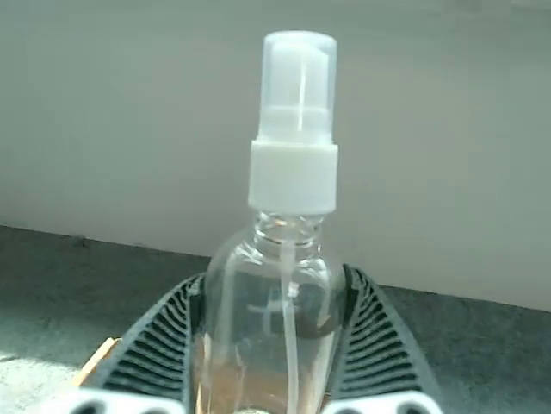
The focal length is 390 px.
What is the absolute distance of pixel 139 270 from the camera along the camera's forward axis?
0.35 metres

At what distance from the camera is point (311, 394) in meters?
0.11

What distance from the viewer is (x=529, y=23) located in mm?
234

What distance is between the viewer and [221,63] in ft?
0.91

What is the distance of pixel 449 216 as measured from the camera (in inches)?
12.24

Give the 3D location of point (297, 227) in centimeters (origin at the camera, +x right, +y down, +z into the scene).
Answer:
(0.3, 0.5, 10.6)

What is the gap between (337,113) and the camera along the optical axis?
28.3 cm

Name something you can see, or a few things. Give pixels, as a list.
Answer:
- clear bottle [272, 302]

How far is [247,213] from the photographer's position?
0.34 m

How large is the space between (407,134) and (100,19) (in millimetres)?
234

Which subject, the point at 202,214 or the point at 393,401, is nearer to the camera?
the point at 393,401

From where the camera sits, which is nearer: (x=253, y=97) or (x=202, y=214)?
(x=253, y=97)

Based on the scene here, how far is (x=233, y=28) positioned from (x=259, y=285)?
0.703ft

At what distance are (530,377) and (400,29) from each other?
263mm

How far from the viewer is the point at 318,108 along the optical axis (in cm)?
10.3

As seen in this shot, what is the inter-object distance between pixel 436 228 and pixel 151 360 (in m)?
0.28

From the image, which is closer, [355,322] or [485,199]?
[355,322]

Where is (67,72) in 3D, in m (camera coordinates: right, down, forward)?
(-0.168, -0.104, 0.300)
